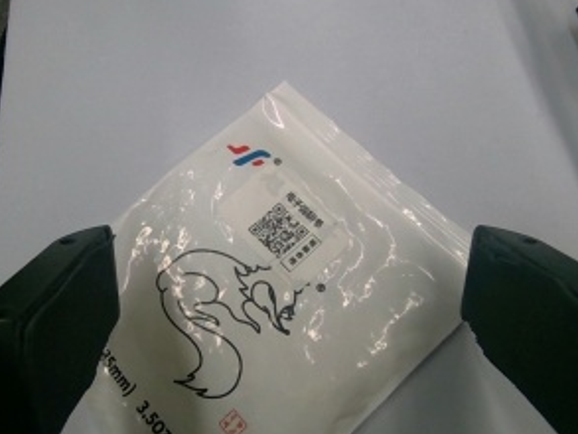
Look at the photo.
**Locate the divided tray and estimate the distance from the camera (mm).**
not in view

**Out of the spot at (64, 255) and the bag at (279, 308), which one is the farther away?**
the bag at (279, 308)

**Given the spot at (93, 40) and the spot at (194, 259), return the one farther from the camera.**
the spot at (93, 40)

